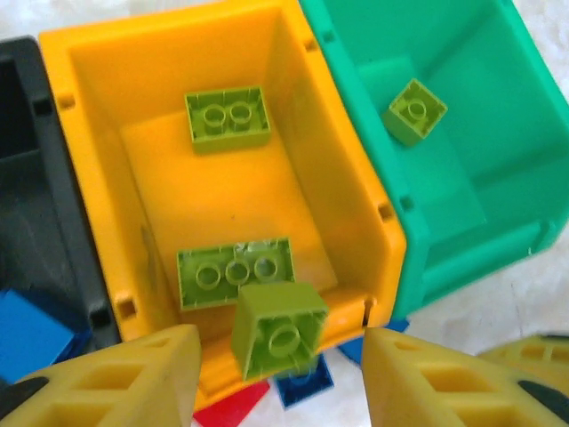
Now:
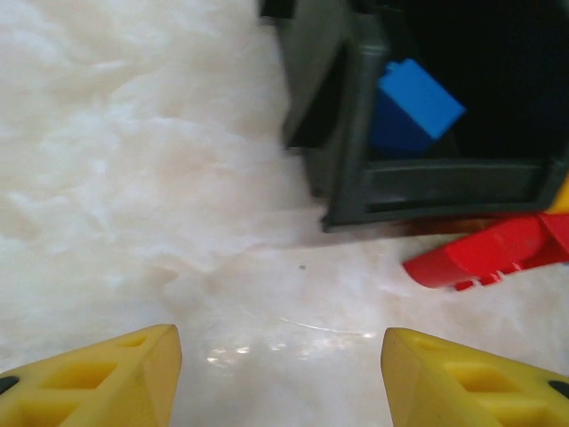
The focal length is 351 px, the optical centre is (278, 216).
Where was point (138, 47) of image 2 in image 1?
out of view
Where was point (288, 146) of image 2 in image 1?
out of view
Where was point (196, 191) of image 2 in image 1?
out of view
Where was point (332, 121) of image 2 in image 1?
out of view
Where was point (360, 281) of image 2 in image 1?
out of view
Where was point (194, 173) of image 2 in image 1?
out of view
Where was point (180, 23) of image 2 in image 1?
out of view
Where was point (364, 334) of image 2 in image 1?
out of view
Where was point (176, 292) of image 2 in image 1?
out of view
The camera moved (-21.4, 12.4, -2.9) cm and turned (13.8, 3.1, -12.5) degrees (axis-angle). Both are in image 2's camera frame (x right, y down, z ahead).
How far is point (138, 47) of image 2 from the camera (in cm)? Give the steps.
Same point in image 1: out of view, so can't triangulate
Depth ~ 17.9 cm
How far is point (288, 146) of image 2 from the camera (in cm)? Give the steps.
Same point in image 1: out of view, so can't triangulate
Depth ~ 16.8 cm
